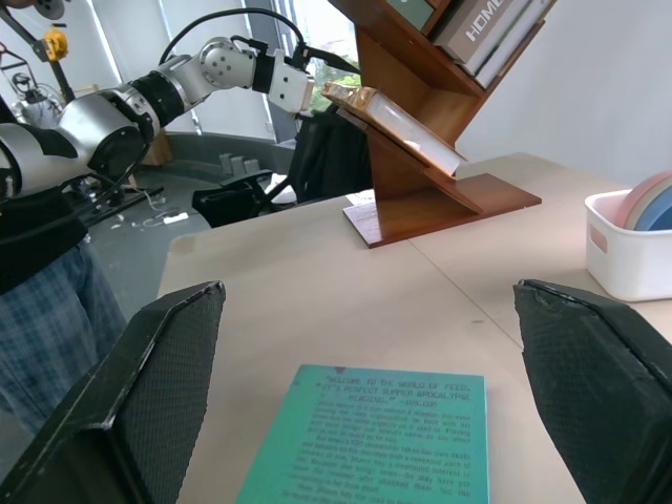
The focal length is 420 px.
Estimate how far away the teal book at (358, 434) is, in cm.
29.0
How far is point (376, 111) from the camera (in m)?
0.513
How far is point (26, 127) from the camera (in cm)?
37.1
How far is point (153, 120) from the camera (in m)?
0.448
